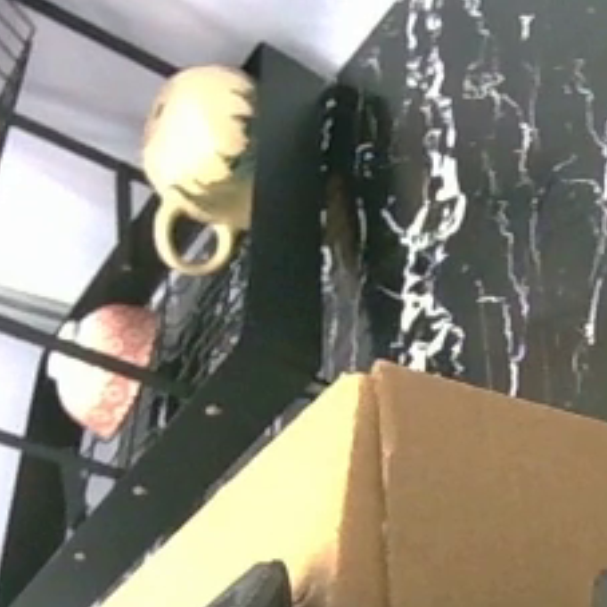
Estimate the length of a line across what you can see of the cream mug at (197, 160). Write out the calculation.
Actual size ≈ 13.2 cm
Edges: (194, 274), (200, 68)
Size in the image = √((200 - 194)² + (274 - 68)²) = 206 px
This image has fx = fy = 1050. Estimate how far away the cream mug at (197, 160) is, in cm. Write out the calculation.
Depth = focal length · actual size / size in the image = 1050 · 13.2 / 206 = 67.3 cm
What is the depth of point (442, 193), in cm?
54.3
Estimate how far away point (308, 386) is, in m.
0.586
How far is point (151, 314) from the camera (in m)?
0.866
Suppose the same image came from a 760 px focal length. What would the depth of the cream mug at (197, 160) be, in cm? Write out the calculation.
Depth = focal length · actual size / size in the image = 760 · 13.2 / 206 = 48.7 cm
